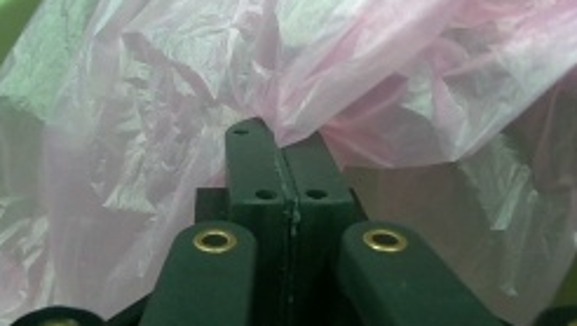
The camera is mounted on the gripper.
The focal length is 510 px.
Input: Camera distance of the surface at (273, 212) in centimeters?
Output: 8.7 cm.
Input: Camera distance of the surface at (470, 313) in centimeters?
Output: 6.5 cm.
Input: Camera distance of the surface at (341, 282) in centimeters?
Output: 8.2 cm.
Input: Camera distance of the surface at (240, 141) in centimeters?
Output: 11.5 cm.
Input: Camera distance of the surface at (554, 320) in centimeters?
Output: 6.6 cm.
Input: Camera distance of the surface at (268, 186) in centimeters?
Output: 9.1 cm.
Input: How far away from the viewer does the surface at (186, 270) sit in centimeters?
Output: 6.9 cm.
